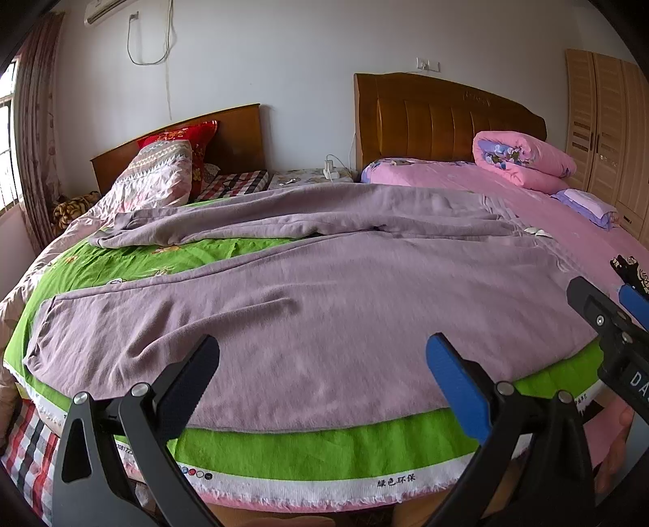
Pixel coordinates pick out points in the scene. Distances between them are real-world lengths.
1. Determine the distance from the point at <407, 260> to the point at <116, 230>. Use a full sentence.
The real-world distance between the point at <407, 260> and the point at <116, 230> is approximately 61.5 centimeters.
2. What's the distance from my viewpoint to the point at <407, 260>? Use a full sentence.
The z-distance from the camera to the point at <407, 260> is 30.3 centimeters.
3. Quick check: how far is the point at <246, 429> from the point at <493, 336>? Use a full sentence.
Taking depth into account, the point at <246, 429> and the point at <493, 336> are 23.0 centimeters apart.
4. Which lies at the greater depth: the point at <514, 155> or the point at <246, 429>? Use a full sentence.
Of the point at <514, 155> and the point at <246, 429>, the one with the larger depth is the point at <514, 155>.
5. Tell me by how much the point at <170, 160> is farther from the camera than the point at <116, 230>. Use a full sentence.
Subtracting the depth of the point at <116, 230> from that of the point at <170, 160> gives 72.7 centimeters.
